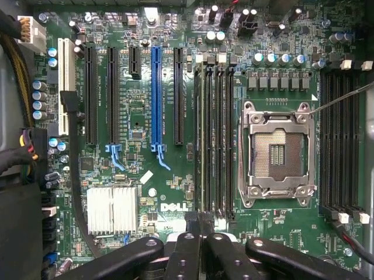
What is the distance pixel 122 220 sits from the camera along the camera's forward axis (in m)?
0.212

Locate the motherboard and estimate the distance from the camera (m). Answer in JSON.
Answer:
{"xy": [146, 175], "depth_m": 0.221}

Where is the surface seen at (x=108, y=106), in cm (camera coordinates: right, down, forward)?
(-7.2, -3.4, 21.3)

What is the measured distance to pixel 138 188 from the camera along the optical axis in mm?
221

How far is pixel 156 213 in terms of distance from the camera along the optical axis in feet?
0.727

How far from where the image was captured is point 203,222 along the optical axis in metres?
0.134

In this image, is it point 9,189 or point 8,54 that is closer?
point 9,189

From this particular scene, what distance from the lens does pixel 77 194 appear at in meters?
0.214

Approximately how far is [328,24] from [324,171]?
0.479ft

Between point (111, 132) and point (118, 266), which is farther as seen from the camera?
point (111, 132)

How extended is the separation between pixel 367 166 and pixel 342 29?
0.139 meters

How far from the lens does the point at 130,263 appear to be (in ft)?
0.285

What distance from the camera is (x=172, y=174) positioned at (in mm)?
222

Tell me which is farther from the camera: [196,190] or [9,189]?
[196,190]

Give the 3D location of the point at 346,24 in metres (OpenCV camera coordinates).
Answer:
(0.161, -0.119, 0.229)

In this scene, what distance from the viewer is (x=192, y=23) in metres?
0.221

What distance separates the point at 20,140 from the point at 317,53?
28.4cm

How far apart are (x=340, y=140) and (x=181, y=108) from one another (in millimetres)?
163

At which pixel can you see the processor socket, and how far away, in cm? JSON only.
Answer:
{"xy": [277, 152], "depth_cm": 22.4}
